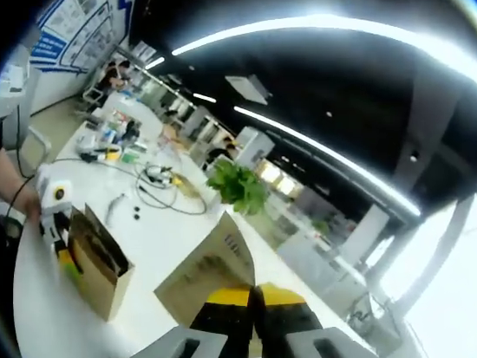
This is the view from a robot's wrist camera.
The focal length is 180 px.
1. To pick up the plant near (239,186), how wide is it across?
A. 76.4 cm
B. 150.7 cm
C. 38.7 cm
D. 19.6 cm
D
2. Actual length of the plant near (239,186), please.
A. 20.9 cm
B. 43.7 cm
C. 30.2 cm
C
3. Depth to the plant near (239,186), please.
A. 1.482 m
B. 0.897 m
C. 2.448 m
B
